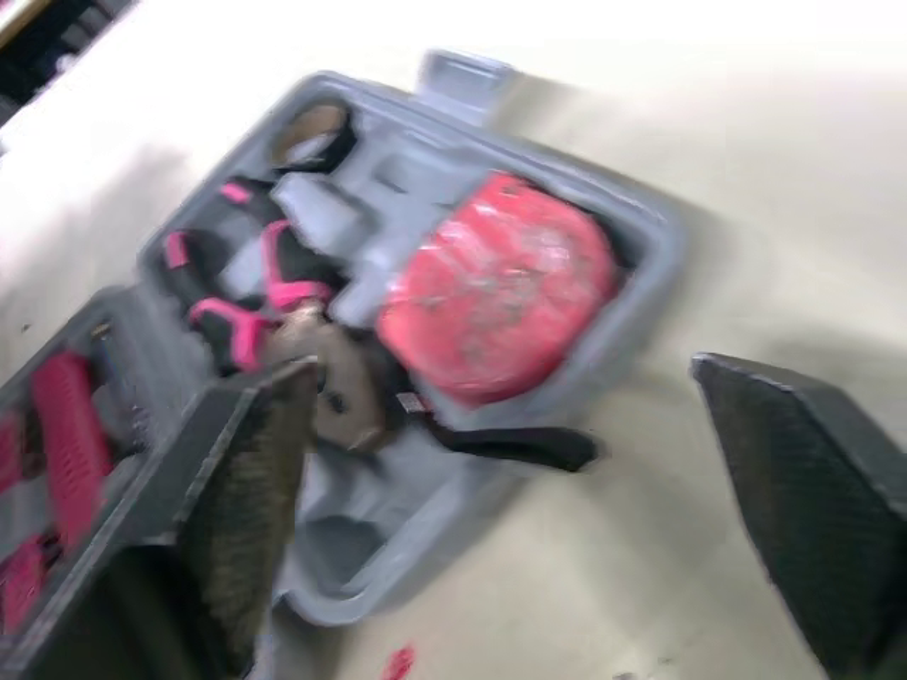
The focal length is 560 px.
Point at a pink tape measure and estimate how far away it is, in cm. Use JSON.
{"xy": [498, 306], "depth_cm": 13.2}
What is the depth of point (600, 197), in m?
0.13
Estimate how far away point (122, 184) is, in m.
0.34
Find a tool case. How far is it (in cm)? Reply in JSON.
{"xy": [646, 262], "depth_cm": 11.9}
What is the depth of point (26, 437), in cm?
22.4
